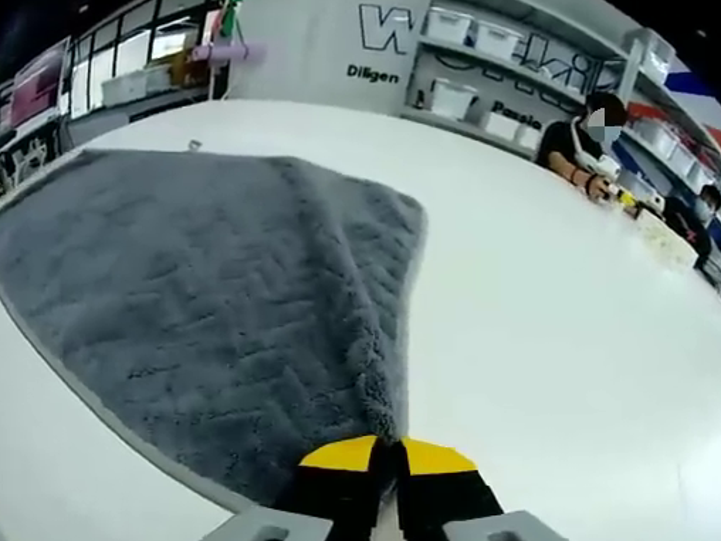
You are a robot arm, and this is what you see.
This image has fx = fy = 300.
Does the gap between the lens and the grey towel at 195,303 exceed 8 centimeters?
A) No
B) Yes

B) Yes

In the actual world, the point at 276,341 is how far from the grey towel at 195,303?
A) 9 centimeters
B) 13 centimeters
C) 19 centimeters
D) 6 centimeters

D) 6 centimeters

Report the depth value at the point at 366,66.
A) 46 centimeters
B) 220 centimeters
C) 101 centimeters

B) 220 centimeters

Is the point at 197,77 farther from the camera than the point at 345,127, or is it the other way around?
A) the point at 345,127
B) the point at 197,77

B) the point at 197,77

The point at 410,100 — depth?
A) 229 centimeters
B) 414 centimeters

A) 229 centimeters

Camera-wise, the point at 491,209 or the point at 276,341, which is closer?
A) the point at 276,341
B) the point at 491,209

A) the point at 276,341

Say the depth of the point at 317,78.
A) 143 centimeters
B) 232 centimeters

B) 232 centimeters

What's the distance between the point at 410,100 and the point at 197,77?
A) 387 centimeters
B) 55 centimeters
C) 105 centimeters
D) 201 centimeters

D) 201 centimeters

